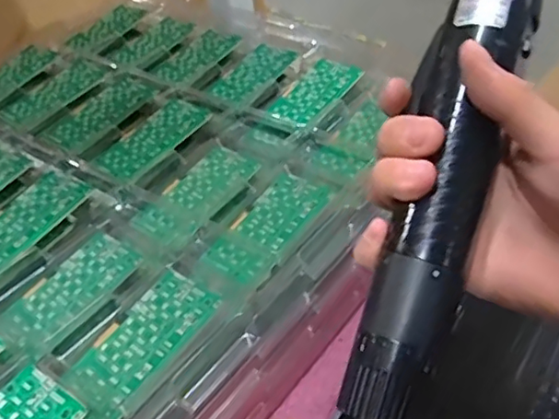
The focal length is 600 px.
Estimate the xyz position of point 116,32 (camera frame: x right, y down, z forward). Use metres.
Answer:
(-0.173, -0.189, 0.649)

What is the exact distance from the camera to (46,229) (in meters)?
0.417

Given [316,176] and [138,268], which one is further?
[316,176]

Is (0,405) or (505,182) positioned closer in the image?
(505,182)

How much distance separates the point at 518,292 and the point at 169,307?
0.674ft

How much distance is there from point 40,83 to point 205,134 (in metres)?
0.193

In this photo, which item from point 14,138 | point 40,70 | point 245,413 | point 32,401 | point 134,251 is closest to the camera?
point 32,401

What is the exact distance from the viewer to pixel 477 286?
0.804ft

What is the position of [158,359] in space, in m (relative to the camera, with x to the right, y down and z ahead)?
(-0.065, 0.081, 0.337)

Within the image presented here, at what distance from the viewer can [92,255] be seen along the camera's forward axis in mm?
405

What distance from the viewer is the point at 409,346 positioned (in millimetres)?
214

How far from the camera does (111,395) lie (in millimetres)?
329

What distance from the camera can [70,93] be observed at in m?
0.556

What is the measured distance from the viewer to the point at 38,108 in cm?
54.9

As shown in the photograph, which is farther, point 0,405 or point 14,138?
point 14,138

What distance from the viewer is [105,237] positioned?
1.365 feet

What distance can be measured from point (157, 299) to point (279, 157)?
0.151m

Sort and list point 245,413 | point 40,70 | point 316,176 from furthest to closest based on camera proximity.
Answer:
point 40,70 > point 316,176 > point 245,413

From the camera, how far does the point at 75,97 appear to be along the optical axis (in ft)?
1.820

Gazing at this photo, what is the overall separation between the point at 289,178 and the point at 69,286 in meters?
0.161

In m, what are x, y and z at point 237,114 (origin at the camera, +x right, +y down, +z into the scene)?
(-0.034, -0.078, 0.492)

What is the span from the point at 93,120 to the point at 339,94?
20.8 cm
